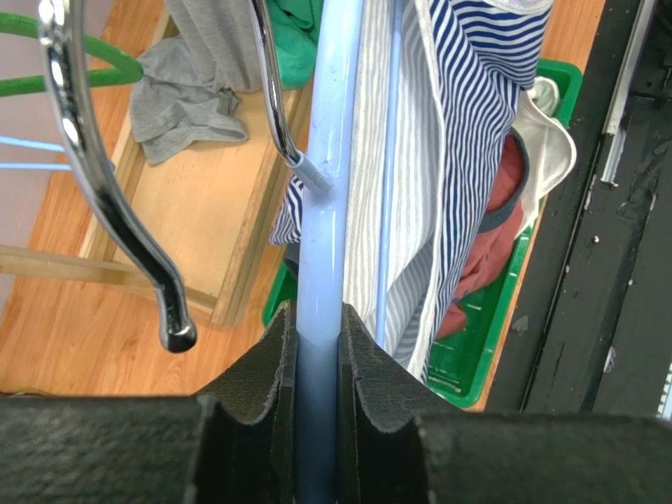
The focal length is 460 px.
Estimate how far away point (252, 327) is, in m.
0.591
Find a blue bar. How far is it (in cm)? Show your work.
Position in the image: (322, 262)
Edges: (300, 250), (344, 252)
Size in the image = sqrt((344 - 300)**2 + (252 - 250)**2) = 44 px
Physical size ~ 1.1 cm
Depth = focal length * physical size / size in the image = 460 * 1.1 / 44 = 11.5 cm
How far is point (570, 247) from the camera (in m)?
0.509
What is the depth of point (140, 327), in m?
0.636
